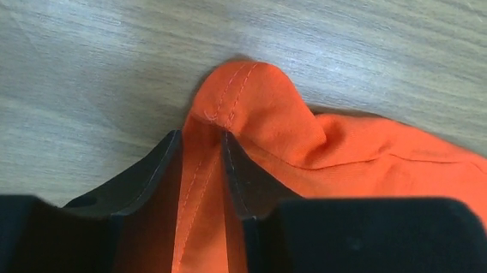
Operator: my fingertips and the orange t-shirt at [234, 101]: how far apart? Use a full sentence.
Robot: Measured from the fingertips, the orange t-shirt at [234, 101] is 2.3 cm away.
